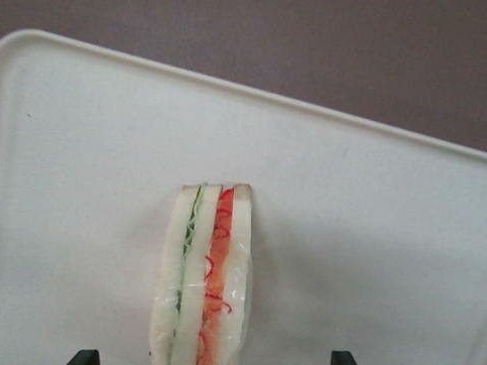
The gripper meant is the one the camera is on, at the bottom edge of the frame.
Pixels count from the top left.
<question>Need to align with the tray at (400, 250): what's my horizontal and vertical correction?
a: right: 0.116 m, down: 0.022 m
b: right: 0.116 m, up: 0.022 m
c: left: 0.116 m, down: 0.022 m
d: left: 0.116 m, up: 0.022 m</question>
<answer>b</answer>
<question>In gripper-forward terms, how far away is the tray at (400, 250) from the tips?
a: 0.105 m
b: 0.167 m</question>
<answer>a</answer>
